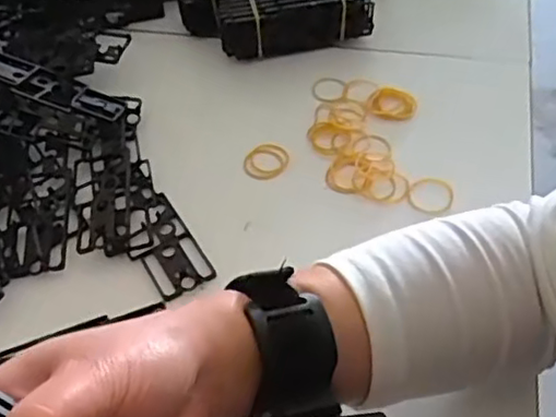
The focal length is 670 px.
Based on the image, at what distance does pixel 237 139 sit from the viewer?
0.518 m

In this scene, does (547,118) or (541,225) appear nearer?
(541,225)

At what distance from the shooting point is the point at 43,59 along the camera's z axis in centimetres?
54.8

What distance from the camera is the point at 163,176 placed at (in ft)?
1.620

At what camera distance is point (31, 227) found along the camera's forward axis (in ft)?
1.529

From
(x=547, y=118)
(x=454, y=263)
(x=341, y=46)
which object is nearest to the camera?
(x=454, y=263)

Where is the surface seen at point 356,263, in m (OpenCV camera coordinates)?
(0.037, 0.026, 0.318)

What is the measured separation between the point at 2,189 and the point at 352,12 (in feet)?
1.043

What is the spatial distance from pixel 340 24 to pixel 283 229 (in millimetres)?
212

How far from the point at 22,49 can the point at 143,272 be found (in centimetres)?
23.8

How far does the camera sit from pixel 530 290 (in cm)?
32.9

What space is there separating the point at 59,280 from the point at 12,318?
0.038 meters

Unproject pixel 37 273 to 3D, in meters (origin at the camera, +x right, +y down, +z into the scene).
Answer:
(-0.161, 0.043, 0.446)

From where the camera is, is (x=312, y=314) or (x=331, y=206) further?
(x=331, y=206)

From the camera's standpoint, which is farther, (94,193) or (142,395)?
(94,193)

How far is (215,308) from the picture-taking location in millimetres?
283

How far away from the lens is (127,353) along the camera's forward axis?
0.785 feet

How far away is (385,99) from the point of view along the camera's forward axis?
53.7 cm

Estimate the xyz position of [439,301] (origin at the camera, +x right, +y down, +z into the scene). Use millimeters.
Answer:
(73, 42, 310)

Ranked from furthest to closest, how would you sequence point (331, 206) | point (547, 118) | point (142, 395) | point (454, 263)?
point (547, 118), point (331, 206), point (454, 263), point (142, 395)

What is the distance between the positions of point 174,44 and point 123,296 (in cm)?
26.7

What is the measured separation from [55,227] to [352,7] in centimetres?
30.4

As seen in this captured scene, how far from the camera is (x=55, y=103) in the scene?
1.695ft
